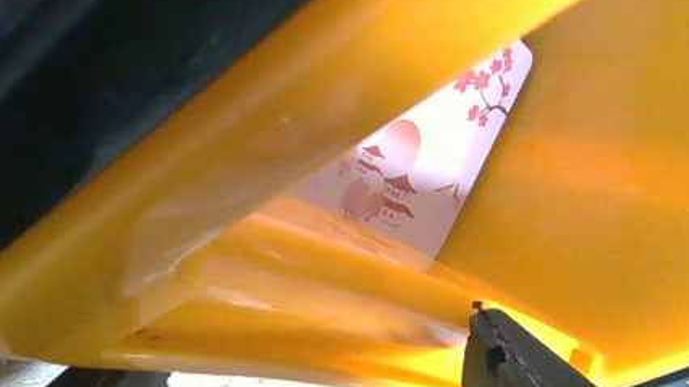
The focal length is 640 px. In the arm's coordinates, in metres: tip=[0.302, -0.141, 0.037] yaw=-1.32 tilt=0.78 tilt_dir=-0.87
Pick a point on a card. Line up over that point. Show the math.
Card: at (401, 183)
Where the gripper would land: (313, 352)
Error right in the picture ≈ 0.041 m
Error up in the picture ≈ 0.016 m
Picture right, in the arm's axes = (cos(yaw), sin(yaw)) = (cos(-1.32), sin(-1.32)) = (0.248, -0.969)
Picture up, in the arm's axes = (-sin(yaw), cos(yaw)) = (0.969, 0.248)
Move = error right · picture right + error up · picture up = 0.041 · (0.248, -0.969) + 0.016 · (0.969, 0.248) = (0.026, -0.036) m
Goal = tip + move = (0.302, -0.141) + (0.026, -0.036) = (0.328, -0.177) m
Length of the move = √(0.026² + (-0.036)²) = 0.044 m
Lined up to begin with (within 0.02 m)? 0.044 ≥ 0.02, so no
